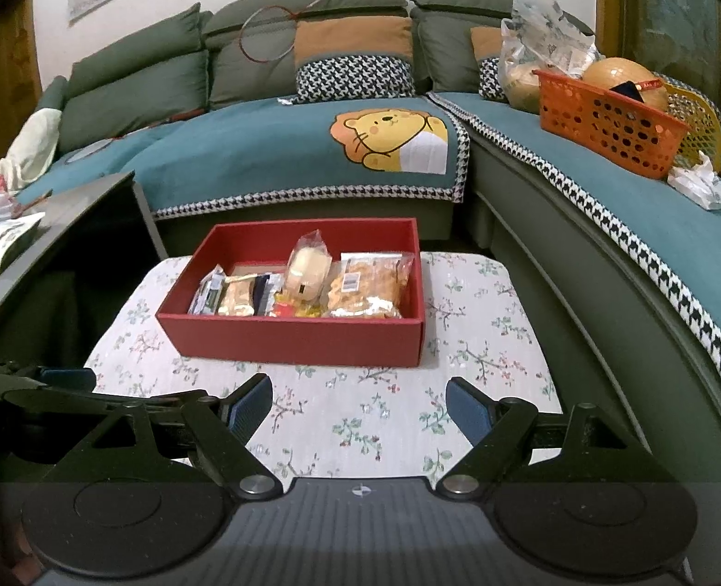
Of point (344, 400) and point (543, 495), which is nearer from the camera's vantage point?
point (543, 495)

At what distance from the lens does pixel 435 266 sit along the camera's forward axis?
0.47 m

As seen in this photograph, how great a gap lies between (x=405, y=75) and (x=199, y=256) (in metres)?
0.80

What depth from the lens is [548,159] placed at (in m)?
0.43

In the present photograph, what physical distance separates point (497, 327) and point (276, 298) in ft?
0.87

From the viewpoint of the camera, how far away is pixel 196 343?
1.133ft

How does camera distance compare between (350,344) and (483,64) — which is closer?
(350,344)

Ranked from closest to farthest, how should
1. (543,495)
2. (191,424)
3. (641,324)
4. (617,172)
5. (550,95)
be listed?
1. (543,495)
2. (191,424)
3. (641,324)
4. (617,172)
5. (550,95)

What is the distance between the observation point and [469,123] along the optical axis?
645mm

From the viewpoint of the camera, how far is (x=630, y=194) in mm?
327

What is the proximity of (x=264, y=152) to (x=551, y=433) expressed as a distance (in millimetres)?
655

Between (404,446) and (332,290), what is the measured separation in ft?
0.56

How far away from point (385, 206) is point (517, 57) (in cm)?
50.7

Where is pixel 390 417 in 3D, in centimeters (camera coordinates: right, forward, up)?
(2.8, 30.3, -11.4)

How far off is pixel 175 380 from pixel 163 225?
1.582ft

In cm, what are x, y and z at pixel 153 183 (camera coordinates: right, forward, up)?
(-44.0, 61.4, 23.7)

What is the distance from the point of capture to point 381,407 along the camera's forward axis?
31.1cm

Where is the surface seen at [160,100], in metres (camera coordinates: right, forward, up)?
(-0.752, 0.992, 0.733)

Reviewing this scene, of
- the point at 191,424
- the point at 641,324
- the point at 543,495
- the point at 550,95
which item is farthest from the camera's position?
the point at 550,95

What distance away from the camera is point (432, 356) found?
1.153 ft

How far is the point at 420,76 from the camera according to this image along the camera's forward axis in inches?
38.07

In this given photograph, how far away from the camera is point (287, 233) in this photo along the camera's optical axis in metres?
0.46

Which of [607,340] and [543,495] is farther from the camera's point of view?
[607,340]
